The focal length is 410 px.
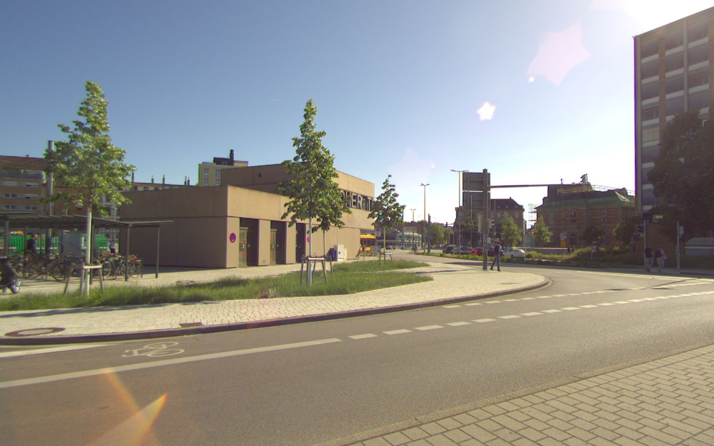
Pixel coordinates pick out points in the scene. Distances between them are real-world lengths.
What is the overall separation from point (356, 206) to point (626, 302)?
30.4 metres

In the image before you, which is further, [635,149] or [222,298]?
[635,149]

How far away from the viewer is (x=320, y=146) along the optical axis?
13855 mm

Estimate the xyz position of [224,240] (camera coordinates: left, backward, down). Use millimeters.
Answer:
(7457, -23129, 943)

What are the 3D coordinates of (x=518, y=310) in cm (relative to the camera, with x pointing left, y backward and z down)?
(-347, -877, 180)

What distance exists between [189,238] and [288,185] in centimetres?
1328

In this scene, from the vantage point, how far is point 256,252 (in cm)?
2572

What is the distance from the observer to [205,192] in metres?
23.8

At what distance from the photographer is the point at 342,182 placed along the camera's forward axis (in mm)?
36753

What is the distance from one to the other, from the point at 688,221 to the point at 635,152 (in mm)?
33120

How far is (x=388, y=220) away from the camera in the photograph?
26373 millimetres

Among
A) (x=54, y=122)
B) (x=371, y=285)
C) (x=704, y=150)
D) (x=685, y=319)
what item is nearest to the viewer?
(x=685, y=319)

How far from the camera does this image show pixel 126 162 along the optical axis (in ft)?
37.8

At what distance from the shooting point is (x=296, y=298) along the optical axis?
10.4 m

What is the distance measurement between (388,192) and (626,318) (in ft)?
65.3

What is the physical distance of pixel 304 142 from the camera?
1343 cm

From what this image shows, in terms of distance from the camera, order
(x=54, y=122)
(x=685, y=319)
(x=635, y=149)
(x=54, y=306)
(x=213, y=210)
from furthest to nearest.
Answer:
1. (x=635, y=149)
2. (x=213, y=210)
3. (x=54, y=122)
4. (x=54, y=306)
5. (x=685, y=319)

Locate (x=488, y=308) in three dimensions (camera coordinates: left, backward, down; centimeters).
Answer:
(-292, -915, 183)

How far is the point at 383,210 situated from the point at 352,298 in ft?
54.7

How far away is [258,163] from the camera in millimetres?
33698

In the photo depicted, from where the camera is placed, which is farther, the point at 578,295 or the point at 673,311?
the point at 578,295

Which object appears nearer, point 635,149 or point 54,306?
point 54,306

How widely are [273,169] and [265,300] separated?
2411 centimetres
